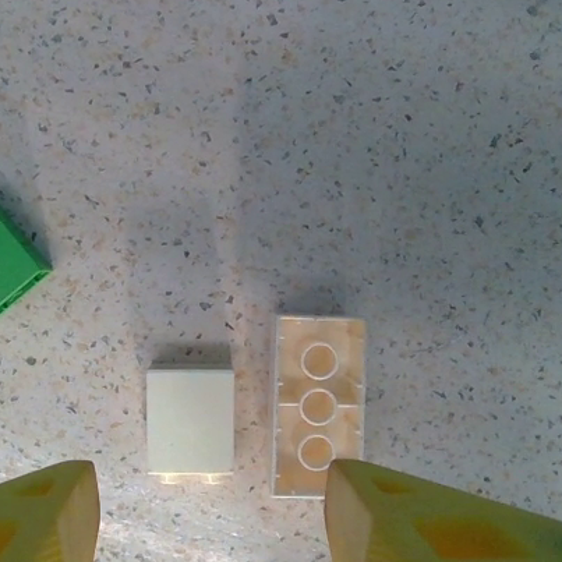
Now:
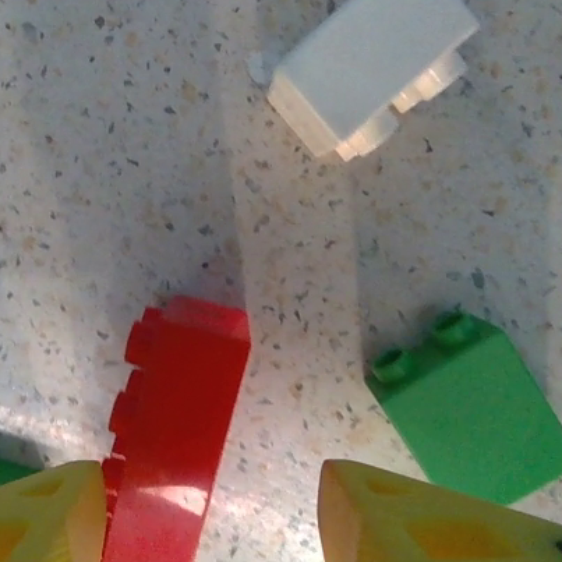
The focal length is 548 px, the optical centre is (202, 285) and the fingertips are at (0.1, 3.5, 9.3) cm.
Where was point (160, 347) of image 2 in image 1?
out of view
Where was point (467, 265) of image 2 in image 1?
out of view
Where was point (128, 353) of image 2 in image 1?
out of view
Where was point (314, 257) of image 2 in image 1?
out of view
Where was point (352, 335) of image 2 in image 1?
out of view
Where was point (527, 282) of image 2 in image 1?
[22, 171]
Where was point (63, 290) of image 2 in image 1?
out of view
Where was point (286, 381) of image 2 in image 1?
out of view
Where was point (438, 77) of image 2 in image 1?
out of view
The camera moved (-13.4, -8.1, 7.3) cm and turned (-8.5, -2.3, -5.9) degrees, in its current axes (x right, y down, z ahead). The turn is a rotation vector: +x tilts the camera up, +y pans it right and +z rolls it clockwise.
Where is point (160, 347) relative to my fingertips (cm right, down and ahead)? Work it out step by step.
Match in image 1: out of view, so can't triangulate
Estimated depth ≈ 10.8 cm
Right of the camera = (x − centre x) × depth / focal length = (160 − 202) × 10.8 / 548 = -0.8 cm
Down from the camera = (y − centre y) × depth / focal length = (347 − 285) × 10.8 / 548 = 1.2 cm
Offset = (right, down, depth) − fingertips = (-0.8, 1.2, 10.8) − (0.1, 3.5, 9.3) = (-0.9, -2.3, 1.5) cm
Between the fingers? no
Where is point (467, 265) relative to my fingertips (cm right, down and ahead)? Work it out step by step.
Match in image 1: out of view, so can't triangulate
Estimated depth ≈ 13.2 cm
Right of the camera = (x − centre x) × depth / focal length = (467 − 202) × 13.2 / 548 = 6.4 cm
Down from the camera = (y − centre y) × depth / focal length = (265 − 285) × 13.2 / 548 = -0.5 cm
Offset = (right, down, depth) − fingertips = (6.4, -0.5, 13.2) − (0.1, 3.5, 9.3) = (6.3, -4.0, 3.9) cm
Between the fingers? no
